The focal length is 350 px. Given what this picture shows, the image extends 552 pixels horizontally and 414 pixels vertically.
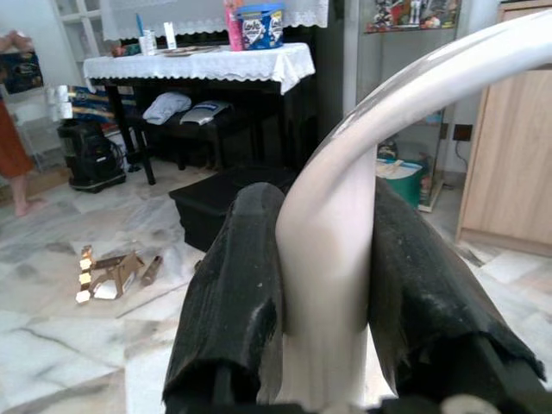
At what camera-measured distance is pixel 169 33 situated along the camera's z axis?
1.691 meters

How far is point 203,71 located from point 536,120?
4.123ft

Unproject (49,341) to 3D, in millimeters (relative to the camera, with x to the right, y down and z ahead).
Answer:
(-671, 422, 1060)

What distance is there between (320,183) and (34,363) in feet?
4.076

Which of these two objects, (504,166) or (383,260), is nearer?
(383,260)

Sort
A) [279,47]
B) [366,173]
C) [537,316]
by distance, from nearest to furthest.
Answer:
[366,173]
[537,316]
[279,47]

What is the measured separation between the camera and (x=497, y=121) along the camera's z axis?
3.711 feet

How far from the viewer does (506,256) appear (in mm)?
1234

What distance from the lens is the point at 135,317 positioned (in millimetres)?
1121

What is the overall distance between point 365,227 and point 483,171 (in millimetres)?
1347

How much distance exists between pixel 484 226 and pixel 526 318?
14.78 inches

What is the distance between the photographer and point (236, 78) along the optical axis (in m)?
1.466

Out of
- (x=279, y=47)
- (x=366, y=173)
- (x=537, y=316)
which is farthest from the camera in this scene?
(x=279, y=47)

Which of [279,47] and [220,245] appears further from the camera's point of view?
[279,47]

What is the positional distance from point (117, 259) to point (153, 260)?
13.3cm

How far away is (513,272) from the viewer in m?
1.158

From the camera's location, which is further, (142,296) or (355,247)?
(142,296)

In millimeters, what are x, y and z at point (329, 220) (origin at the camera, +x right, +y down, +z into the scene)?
(10, 3, 64)

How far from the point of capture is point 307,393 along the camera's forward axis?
0.084m

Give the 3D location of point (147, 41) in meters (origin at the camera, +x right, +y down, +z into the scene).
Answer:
(-0.630, -0.803, 1.765)

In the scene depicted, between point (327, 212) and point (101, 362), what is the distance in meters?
1.133

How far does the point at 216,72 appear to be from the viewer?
151.6 cm

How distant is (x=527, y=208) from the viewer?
1.188 meters
